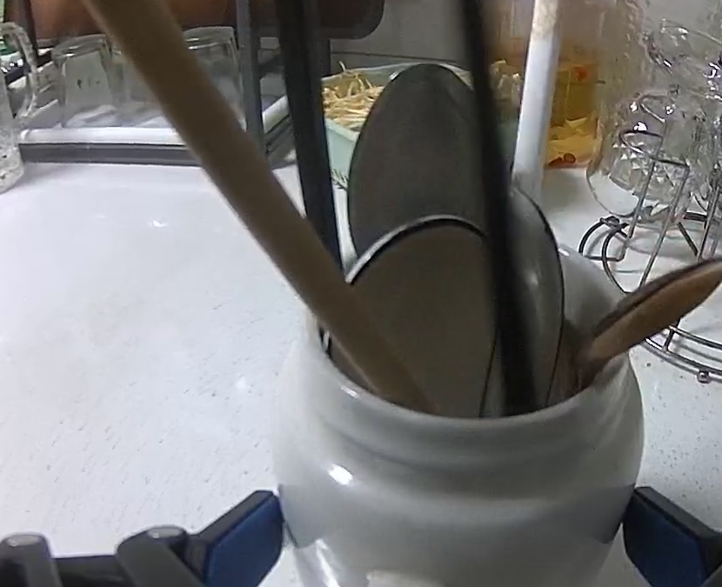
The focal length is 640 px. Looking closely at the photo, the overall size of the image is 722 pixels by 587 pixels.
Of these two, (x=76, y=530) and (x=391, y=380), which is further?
(x=76, y=530)

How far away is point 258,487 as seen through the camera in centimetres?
24.3

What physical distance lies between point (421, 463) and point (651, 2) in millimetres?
405

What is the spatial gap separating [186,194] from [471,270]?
0.380m

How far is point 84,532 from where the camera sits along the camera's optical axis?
0.226 m

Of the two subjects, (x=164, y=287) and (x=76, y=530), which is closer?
(x=76, y=530)

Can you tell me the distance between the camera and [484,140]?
4.23 inches

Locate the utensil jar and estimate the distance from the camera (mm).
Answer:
(458, 469), 95 mm

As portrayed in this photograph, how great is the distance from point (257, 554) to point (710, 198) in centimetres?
33.3

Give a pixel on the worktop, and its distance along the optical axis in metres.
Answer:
(6, 347), 0.321 metres

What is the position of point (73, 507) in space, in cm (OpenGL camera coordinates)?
(-12.0, -8.4, -23.6)

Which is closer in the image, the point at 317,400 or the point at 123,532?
the point at 317,400

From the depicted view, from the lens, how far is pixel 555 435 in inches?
3.75

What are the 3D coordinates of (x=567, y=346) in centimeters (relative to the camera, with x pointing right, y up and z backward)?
(3.5, -0.9, -10.6)

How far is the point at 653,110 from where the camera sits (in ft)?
1.053

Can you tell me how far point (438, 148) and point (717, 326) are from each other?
0.888 feet

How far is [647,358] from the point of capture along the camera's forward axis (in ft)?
0.961

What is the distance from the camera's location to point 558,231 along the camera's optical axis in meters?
0.390

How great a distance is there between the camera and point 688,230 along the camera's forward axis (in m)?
0.368
